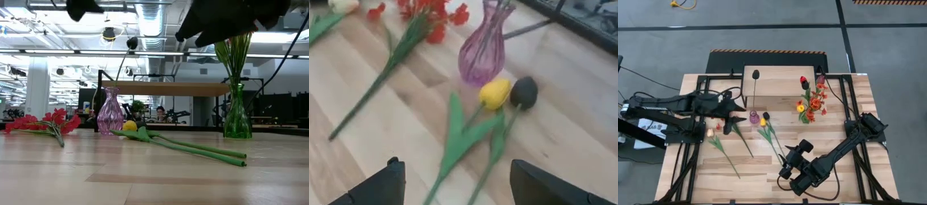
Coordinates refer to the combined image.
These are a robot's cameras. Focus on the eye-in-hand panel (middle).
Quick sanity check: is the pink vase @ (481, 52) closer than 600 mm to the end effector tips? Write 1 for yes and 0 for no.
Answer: 1
